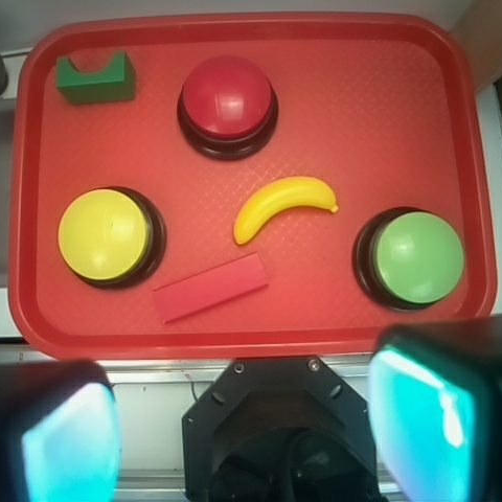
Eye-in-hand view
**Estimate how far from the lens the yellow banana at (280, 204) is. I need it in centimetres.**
roughly 27.6 centimetres

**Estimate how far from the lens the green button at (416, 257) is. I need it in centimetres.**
roughly 25.7 centimetres

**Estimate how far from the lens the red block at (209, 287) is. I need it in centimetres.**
roughly 27.4 centimetres

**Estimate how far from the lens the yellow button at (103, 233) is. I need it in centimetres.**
roughly 25.4 centimetres

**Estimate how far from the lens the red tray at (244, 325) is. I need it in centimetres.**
roughly 28.5 centimetres

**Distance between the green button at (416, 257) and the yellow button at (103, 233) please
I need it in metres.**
roughly 0.235 metres

